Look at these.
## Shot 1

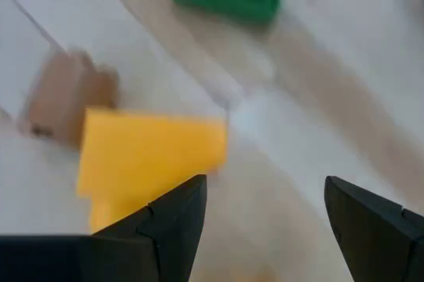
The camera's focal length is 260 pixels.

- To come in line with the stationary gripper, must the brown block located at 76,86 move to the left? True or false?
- false
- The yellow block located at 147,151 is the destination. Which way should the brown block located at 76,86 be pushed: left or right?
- right
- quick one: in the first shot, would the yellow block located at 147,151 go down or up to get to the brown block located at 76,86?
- up
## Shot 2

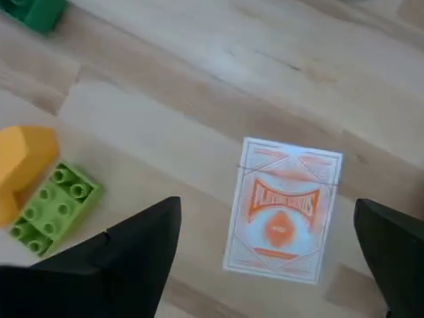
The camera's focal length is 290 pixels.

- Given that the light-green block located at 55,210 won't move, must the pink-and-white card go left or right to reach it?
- left
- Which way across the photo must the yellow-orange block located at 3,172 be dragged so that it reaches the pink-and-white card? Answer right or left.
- right
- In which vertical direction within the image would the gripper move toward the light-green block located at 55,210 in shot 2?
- down
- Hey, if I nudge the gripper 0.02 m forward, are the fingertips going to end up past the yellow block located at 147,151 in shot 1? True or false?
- true
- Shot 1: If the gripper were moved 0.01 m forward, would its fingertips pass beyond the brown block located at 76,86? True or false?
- false
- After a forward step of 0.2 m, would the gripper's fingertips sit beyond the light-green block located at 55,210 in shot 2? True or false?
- true
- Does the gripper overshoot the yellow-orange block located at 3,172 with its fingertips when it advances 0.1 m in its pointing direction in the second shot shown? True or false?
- true
